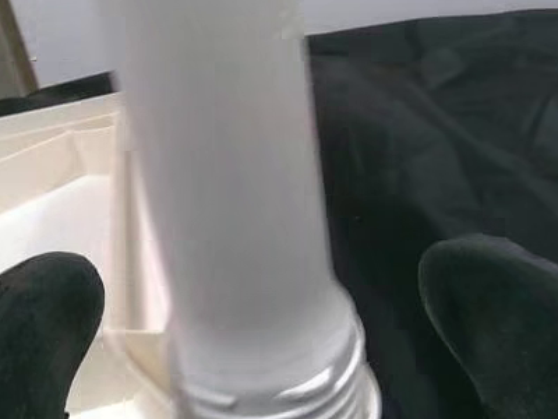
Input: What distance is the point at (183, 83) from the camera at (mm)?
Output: It's roughly 96 mm from the lens.
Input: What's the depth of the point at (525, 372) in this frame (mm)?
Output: Maybe 77 mm.
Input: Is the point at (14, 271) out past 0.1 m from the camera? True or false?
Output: False.
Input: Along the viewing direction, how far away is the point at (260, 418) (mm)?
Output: It's 124 mm away.
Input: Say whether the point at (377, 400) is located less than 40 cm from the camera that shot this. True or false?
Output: True.
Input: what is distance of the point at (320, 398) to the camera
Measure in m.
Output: The depth is 0.126 m.
